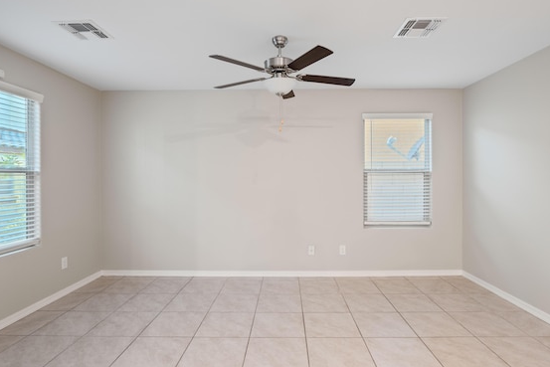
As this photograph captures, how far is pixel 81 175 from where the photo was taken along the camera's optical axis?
392 centimetres

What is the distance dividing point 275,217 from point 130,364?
7.71ft

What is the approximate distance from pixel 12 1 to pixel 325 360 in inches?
136

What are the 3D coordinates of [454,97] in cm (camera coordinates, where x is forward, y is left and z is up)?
(400, -255, 122)

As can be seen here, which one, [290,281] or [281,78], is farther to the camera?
[290,281]

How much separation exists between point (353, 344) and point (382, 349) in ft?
0.76

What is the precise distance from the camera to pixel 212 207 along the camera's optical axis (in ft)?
13.7

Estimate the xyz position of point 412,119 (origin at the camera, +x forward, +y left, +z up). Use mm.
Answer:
(4041, -1964, 909)

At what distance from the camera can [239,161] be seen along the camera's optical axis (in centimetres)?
416

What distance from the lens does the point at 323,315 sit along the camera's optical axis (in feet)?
9.65

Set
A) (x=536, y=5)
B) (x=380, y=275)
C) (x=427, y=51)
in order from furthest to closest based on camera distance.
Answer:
(x=380, y=275)
(x=427, y=51)
(x=536, y=5)

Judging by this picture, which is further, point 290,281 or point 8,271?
point 290,281

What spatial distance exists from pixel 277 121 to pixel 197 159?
126 cm

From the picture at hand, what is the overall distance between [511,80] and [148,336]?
4541 millimetres

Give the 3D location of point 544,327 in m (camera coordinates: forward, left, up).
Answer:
(2.57, -2.50, -1.34)

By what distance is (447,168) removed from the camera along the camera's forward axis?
402cm

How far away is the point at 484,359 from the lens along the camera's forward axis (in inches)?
85.3

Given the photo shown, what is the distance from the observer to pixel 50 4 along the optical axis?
2165 mm

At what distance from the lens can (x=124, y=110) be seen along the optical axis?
426 cm

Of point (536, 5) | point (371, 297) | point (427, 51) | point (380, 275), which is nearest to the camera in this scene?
point (536, 5)

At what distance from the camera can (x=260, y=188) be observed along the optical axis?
414 centimetres

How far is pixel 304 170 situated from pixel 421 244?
195 centimetres
